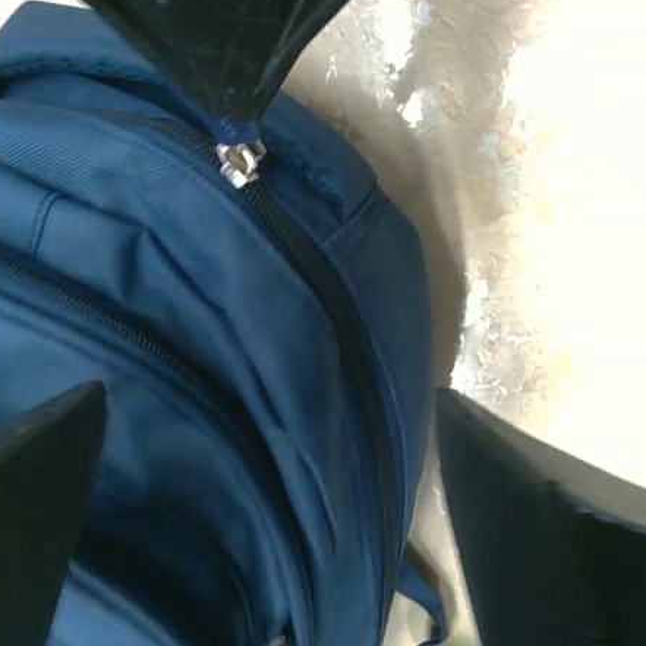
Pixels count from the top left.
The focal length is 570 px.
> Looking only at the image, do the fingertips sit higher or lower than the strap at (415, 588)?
higher
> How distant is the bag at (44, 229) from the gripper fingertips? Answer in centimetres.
8.0 centimetres
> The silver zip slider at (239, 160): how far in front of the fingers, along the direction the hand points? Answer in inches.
1.6 inches
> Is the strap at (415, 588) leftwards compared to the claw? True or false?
false
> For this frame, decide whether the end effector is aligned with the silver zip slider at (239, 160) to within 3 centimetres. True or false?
false
